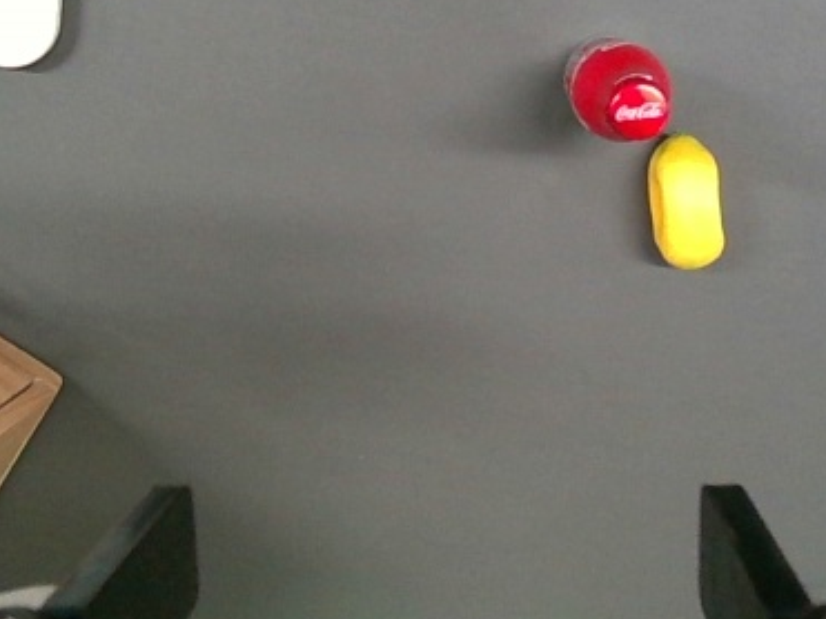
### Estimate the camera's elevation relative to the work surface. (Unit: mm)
About 556 millimetres.

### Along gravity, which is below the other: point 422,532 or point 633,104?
Point 422,532.

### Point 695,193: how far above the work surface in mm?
About 47 millimetres.

